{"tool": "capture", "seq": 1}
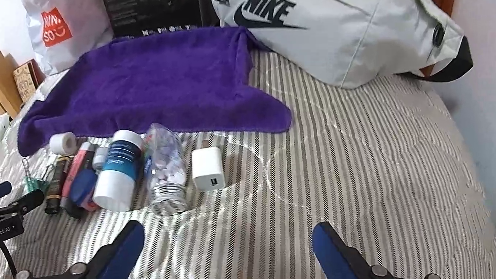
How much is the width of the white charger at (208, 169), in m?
0.026 m
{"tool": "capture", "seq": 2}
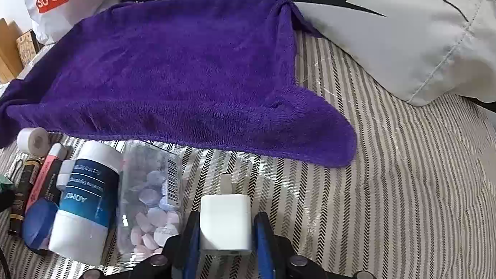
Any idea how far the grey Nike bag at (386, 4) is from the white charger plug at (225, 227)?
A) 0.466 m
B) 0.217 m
B
